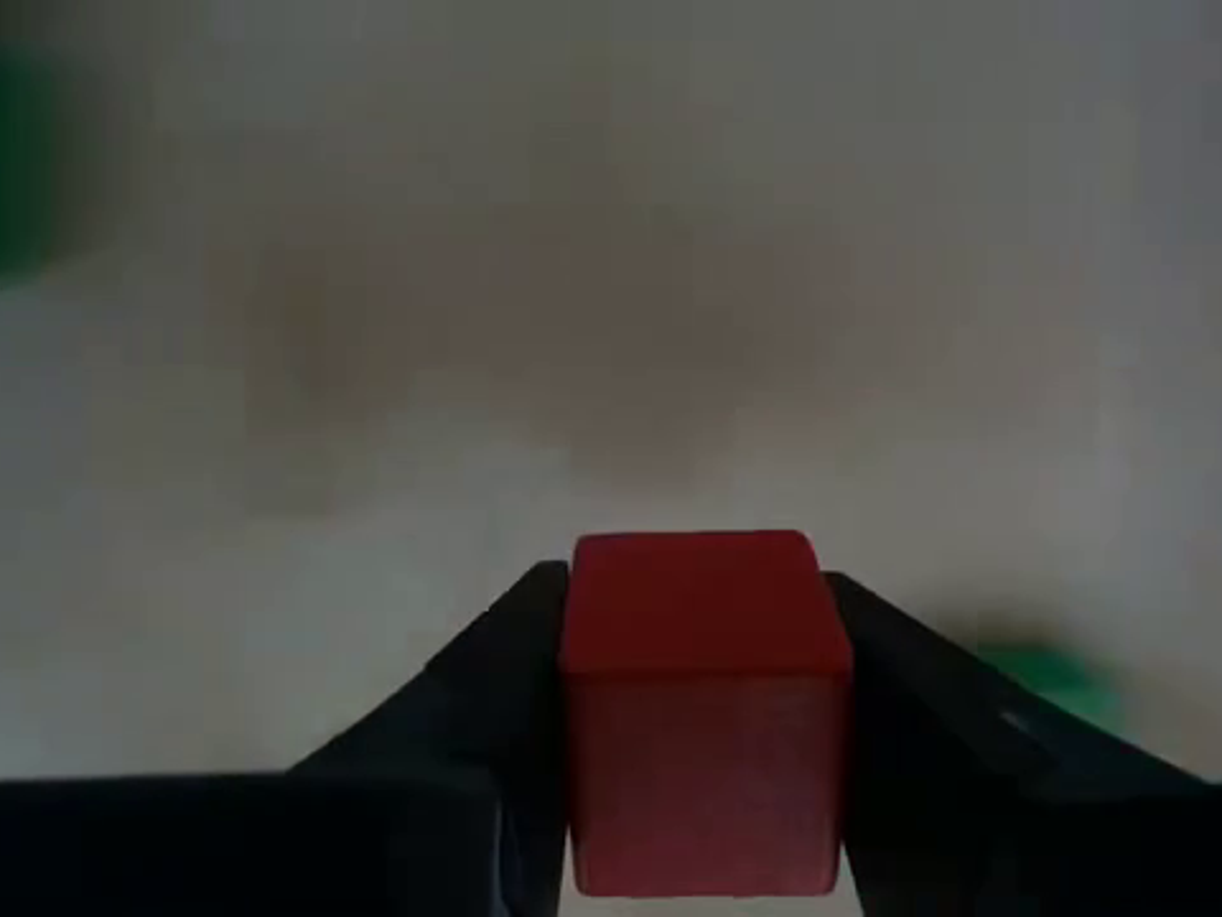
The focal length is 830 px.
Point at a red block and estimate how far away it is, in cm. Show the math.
Position in the image: (703, 640)
Opposite edges: (568, 714), (846, 714)
Apparent size = 846 − 568 = 278 px
Physical size ≈ 2.5 cm
Distance from the camera = focal length × physical size / apparent size = 830 × 2.5 / 278 = 7.5 cm
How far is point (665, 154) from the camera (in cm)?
12.4
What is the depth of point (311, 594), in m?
0.147
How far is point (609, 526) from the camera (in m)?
0.147
